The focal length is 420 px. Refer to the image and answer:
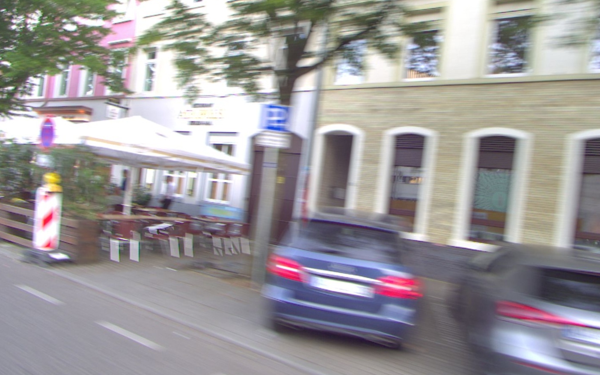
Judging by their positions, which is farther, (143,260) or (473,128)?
(473,128)

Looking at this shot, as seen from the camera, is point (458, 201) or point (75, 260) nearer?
point (75, 260)

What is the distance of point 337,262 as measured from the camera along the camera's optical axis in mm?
4447

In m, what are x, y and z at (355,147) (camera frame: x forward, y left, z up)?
(11.89, -1.58, 1.07)

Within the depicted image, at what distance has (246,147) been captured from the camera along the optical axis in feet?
46.6

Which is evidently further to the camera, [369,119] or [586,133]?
[369,119]

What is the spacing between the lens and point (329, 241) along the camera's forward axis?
15.2ft

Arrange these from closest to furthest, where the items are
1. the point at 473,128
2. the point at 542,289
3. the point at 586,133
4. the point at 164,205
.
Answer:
the point at 542,289, the point at 586,133, the point at 473,128, the point at 164,205

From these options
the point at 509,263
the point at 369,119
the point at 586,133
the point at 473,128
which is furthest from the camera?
the point at 369,119

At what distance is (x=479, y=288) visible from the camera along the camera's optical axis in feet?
15.2

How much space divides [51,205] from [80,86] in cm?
1508

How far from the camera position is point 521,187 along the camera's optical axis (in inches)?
359

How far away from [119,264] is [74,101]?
15.5 meters

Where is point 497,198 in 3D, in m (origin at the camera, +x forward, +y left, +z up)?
(13.97, -6.81, -0.36)

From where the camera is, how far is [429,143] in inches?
413

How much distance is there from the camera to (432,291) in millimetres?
8743

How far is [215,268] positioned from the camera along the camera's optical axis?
335 inches

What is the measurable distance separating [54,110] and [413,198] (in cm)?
1712

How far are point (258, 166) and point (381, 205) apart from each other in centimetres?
477

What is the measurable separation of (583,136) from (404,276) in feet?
21.9

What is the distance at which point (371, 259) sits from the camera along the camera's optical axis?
4452 mm

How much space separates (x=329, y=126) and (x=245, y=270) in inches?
211

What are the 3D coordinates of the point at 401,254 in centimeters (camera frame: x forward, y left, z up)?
(449, -111, -70)
